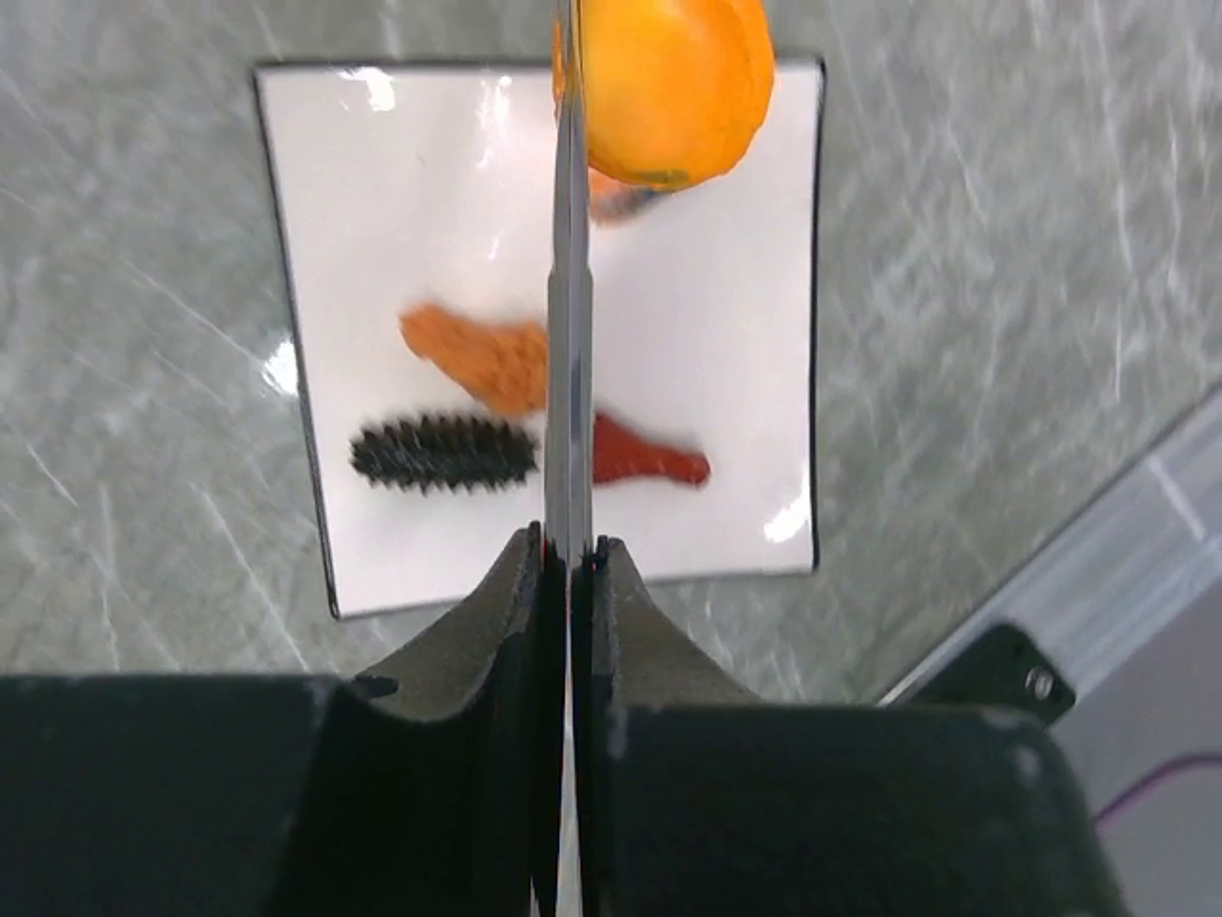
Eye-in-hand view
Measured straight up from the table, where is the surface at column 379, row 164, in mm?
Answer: Its height is 16 mm.
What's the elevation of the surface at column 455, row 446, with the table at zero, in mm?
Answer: Its height is 30 mm.
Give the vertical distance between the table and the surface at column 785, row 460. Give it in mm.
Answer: It's 19 mm up.
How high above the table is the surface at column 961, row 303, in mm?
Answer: Its height is 0 mm.
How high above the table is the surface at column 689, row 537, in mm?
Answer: Its height is 18 mm.
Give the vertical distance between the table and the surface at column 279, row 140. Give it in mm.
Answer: Its height is 23 mm.
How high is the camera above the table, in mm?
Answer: The camera is at 326 mm.
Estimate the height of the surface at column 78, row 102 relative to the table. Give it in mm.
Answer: It's 0 mm up.
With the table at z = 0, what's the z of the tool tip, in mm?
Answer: The tips are 187 mm up.
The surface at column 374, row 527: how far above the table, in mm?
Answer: Its height is 20 mm.
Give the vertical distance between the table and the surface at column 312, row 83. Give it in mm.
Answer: Its height is 24 mm.
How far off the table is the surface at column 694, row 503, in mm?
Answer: Its height is 16 mm.
